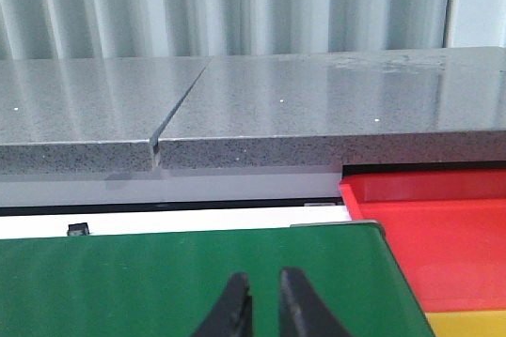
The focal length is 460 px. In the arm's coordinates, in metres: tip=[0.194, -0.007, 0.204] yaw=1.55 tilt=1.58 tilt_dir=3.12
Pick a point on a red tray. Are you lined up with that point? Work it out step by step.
Red tray: at (477, 237)
Spot straight below the gripper: (271, 305)
Gap right in the image ≈ 0.198 m
Gap up in the image ≈ 0.325 m
Image right, in the arm's axes = (cos(yaw), sin(yaw)) = (cos(1.55), sin(1.55)) = (0.021, 1.000)
Image up, in the arm's axes = (-sin(yaw), cos(yaw)) = (-1.000, 0.021)
Move = gap right * image right + gap up * image up = 0.198 * (0.021, 1.000) + 0.325 * (-1.000, 0.021) = (-0.321, 0.205) m
Goal = tip + move = (0.194, -0.007) + (-0.321, 0.205) = (-0.127, 0.198) m
Length of the move = sqrt((-0.321)^2 + 0.205^2) = 0.381 m
Lined up (within 0.02 m)? 0.381 >= 0.02, so no
